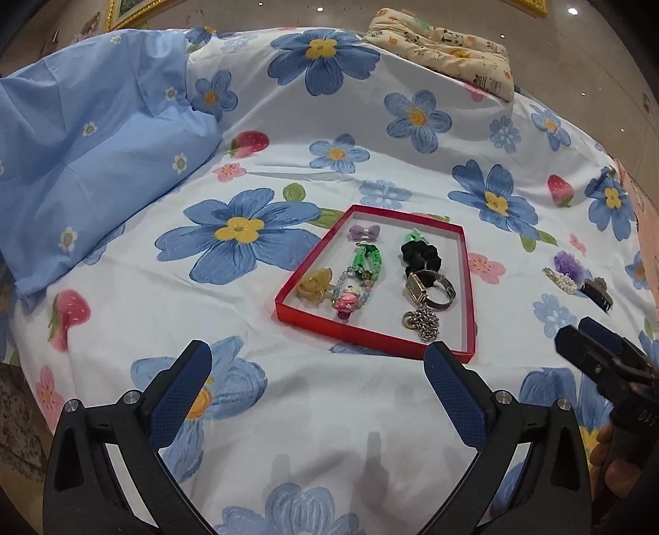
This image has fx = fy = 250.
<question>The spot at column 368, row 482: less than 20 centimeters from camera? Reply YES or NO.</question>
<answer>YES.</answer>
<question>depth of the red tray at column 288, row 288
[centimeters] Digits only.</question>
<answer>29.3</answer>
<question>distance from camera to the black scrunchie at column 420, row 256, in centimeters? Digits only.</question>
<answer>35.4</answer>
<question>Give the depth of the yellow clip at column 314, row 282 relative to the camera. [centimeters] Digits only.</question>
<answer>28.9</answer>
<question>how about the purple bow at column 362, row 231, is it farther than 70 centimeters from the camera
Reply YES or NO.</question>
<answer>NO.</answer>
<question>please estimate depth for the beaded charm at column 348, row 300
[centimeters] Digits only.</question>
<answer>27.8</answer>
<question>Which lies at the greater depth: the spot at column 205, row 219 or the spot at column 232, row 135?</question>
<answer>spot at column 232, row 135</answer>
